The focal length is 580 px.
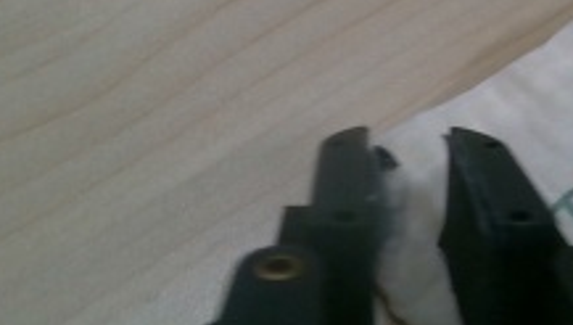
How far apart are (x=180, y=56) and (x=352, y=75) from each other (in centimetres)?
3.7

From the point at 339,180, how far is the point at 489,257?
2.4 cm

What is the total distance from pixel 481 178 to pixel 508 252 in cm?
1.5

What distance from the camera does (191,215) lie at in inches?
4.36

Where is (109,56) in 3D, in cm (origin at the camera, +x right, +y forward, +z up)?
(-3.6, 12.3, 2.2)

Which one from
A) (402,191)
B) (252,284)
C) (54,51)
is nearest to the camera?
(252,284)

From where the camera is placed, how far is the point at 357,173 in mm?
85

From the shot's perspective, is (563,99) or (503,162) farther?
(563,99)

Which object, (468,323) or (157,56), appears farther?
(157,56)

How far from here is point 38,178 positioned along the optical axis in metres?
0.111

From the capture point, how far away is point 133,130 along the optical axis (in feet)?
0.383

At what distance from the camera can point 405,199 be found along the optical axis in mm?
97

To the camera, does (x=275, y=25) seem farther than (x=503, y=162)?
Yes

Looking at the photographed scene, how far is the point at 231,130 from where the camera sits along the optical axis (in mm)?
119

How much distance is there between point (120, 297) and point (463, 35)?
9.6cm

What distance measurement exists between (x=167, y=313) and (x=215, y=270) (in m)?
0.011

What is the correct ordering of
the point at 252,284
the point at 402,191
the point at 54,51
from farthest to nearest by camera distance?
1. the point at 54,51
2. the point at 402,191
3. the point at 252,284

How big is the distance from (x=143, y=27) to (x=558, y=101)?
9.3 cm

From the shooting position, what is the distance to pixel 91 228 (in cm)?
10.8

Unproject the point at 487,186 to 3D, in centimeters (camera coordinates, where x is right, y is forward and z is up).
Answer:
(2.8, 7.8, -0.3)

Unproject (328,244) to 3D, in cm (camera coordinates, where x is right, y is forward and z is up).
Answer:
(0.6, 7.2, -1.0)

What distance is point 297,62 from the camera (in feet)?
0.419

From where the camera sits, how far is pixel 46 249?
10.6cm
